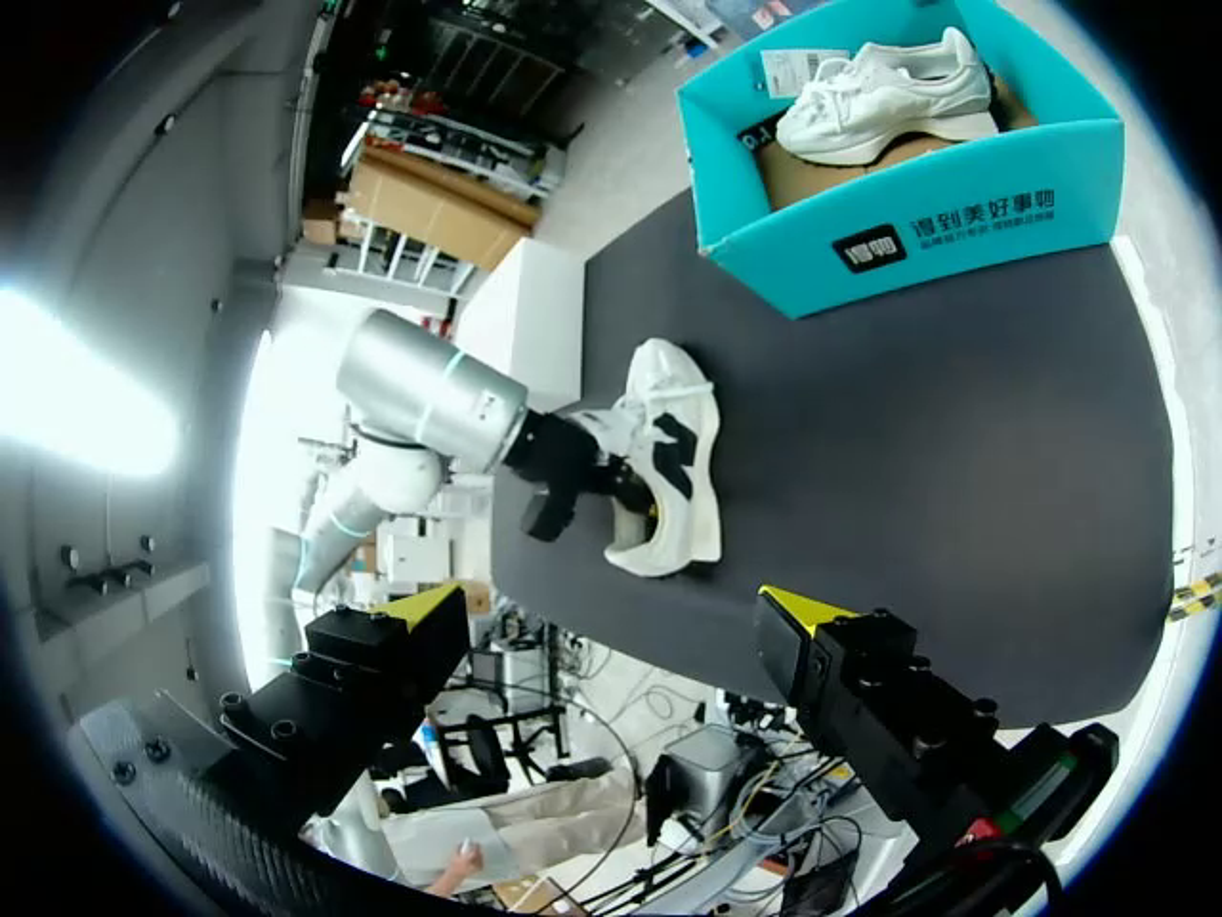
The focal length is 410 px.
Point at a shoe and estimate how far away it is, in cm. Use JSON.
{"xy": [659, 428], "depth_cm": 42.8}
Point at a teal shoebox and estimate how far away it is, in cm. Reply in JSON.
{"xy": [821, 237], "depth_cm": 25.1}
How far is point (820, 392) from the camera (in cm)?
36.2
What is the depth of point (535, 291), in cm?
66.9
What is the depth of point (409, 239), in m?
3.825
